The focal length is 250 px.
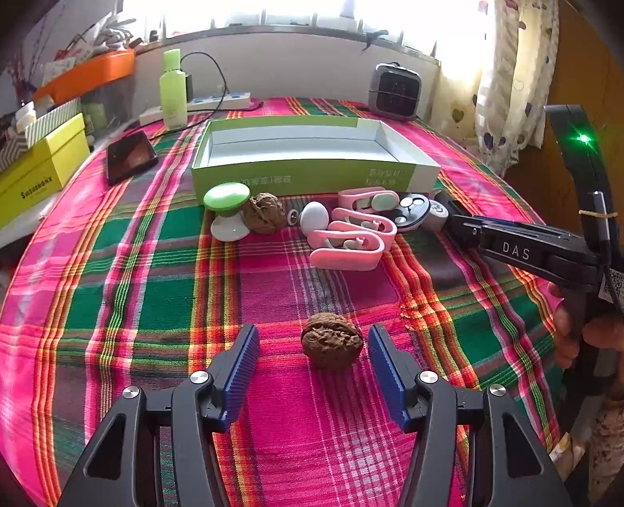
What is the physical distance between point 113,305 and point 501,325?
274 millimetres

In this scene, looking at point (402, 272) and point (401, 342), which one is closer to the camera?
point (401, 342)

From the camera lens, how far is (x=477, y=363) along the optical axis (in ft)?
0.380

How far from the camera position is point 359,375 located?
11.2cm

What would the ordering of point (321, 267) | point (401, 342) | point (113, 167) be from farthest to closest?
point (113, 167) > point (321, 267) > point (401, 342)

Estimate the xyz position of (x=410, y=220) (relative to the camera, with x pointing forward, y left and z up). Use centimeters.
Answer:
(18.0, -7.7, 2.6)

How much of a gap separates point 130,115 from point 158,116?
224mm

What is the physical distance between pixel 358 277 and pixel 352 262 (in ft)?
0.040

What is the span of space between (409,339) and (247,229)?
0.129 metres

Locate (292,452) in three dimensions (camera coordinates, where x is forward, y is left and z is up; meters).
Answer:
(0.083, 0.009, -0.088)

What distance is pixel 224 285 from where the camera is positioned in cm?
14.3

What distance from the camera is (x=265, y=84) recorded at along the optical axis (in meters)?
0.561

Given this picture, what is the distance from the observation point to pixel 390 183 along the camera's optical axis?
0.738 feet

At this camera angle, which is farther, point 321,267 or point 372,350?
point 321,267

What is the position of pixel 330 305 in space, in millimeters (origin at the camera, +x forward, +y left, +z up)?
(140, -11, -30)

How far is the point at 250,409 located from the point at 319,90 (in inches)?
29.69

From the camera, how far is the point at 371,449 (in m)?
0.085

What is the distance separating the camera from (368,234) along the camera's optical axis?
16.0cm

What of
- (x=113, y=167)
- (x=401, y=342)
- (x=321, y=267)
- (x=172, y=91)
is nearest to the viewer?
(x=401, y=342)

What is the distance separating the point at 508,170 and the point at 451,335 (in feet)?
3.543

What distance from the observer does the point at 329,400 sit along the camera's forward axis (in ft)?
0.336

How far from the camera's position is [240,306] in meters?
0.134
